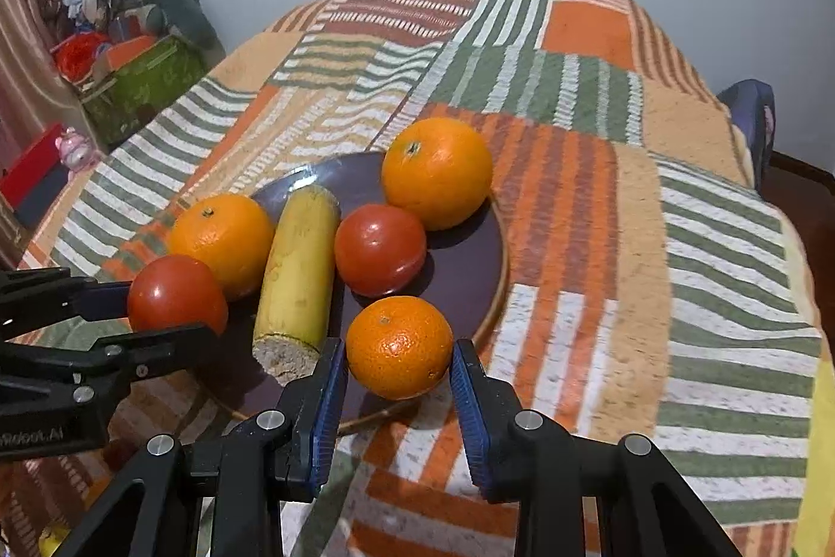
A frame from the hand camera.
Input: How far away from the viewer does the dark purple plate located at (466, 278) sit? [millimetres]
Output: approx. 179mm
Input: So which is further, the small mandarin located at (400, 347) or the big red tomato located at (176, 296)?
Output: the big red tomato
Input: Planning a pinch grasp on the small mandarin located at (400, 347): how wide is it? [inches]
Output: approx. 1.3in
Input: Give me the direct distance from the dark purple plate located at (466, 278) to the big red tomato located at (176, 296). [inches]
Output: approx. 5.3in
